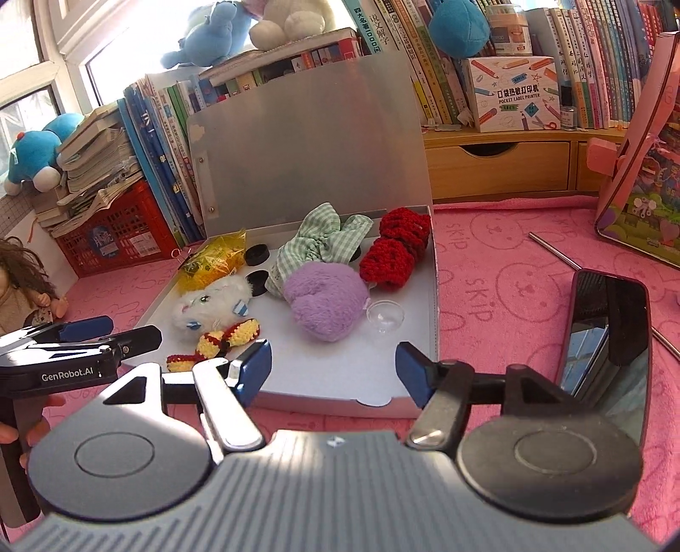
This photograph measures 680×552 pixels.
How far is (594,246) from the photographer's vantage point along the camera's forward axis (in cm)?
25.5

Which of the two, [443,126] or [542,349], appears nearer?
[542,349]

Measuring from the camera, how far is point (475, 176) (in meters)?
0.360

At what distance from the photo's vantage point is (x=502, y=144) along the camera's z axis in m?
0.339

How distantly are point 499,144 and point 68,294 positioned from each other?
880 mm

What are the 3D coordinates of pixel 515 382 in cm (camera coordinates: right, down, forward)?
(4.9, 3.1, 7.4)

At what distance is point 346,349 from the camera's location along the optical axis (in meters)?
0.247

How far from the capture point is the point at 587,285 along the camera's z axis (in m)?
0.203

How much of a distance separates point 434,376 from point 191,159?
0.466 m

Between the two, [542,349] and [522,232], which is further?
[522,232]

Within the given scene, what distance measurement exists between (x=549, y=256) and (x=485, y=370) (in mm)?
154

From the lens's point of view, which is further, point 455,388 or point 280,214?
point 280,214

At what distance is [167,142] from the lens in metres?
0.396

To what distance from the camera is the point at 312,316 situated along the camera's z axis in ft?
0.796

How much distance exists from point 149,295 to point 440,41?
52.3 cm

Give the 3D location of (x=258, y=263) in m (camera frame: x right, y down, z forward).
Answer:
(-0.097, -0.009, 0.386)

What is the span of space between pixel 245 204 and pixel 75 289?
0.505m

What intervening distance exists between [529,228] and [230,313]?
0.330 meters

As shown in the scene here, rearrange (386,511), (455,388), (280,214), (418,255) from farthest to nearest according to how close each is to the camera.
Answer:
(280,214)
(418,255)
(455,388)
(386,511)

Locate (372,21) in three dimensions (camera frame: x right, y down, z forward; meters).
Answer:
(0.046, -0.331, 0.322)

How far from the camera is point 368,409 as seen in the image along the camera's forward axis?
0.179 m

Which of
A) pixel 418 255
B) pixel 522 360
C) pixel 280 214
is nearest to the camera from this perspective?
pixel 522 360

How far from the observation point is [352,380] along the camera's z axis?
8.74 inches
